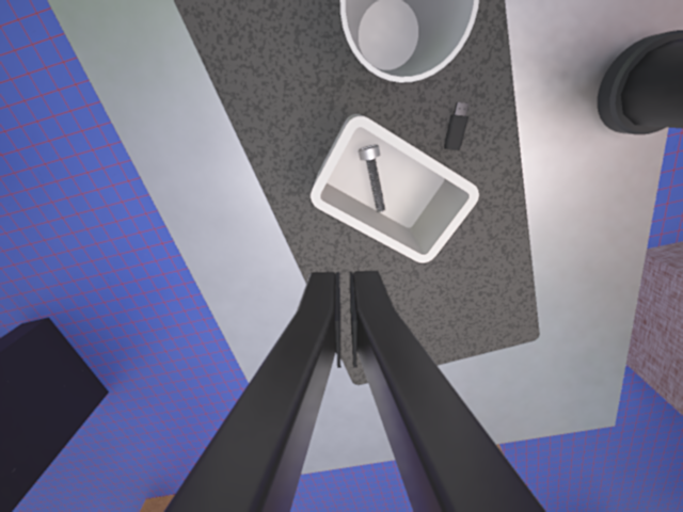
Query: Tell me if the cup @ (x=407, y=34) is farther away than the bin @ (x=403, y=187).
Result: no
Query: Q: distance between the bolt @ (x=374, y=174) and the plug @ (x=457, y=127)? Use m.
Result: 0.098 m
Query: Estimate the camera's range to the plug @ (x=457, y=127). Use m.
Result: 0.329 m
Query: Which is farther from the spot the photo was taken from, the spot at pixel (x=265, y=197) or the spot at pixel (x=101, y=511)?
Result: the spot at pixel (x=101, y=511)
Query: What is the depth value of the bolt @ (x=374, y=174)? Use m.
Result: 0.340 m
Query: Depth of the spot at pixel (x=624, y=3) from the viewer? Use m.
Result: 0.292 m
